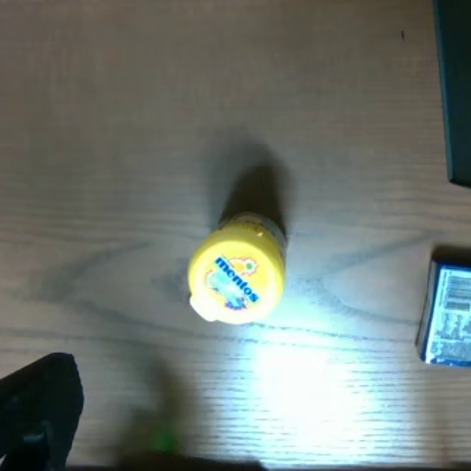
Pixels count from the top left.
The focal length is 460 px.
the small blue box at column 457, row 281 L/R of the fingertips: right
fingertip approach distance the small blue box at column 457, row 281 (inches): 8
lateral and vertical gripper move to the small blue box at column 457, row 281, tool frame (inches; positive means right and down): (5, 4)
